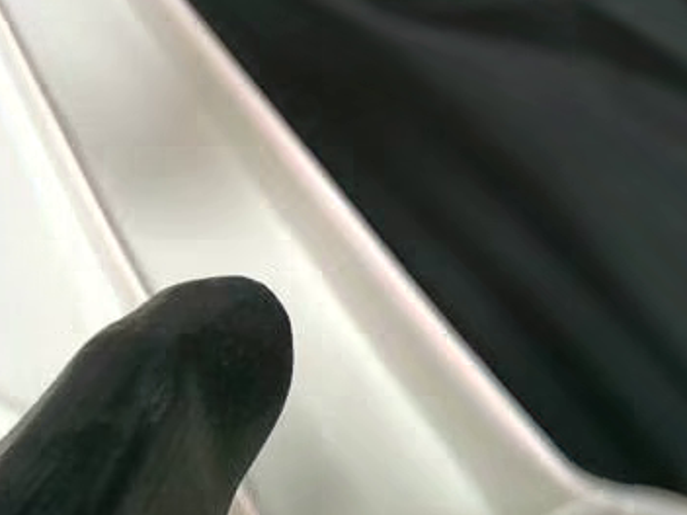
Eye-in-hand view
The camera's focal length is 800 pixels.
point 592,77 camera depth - 12.0 in.
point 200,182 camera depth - 9.2 in.
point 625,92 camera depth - 11.6 in.
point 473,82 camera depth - 11.9 in.
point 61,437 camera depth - 2.6 in.
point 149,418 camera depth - 2.7 in.
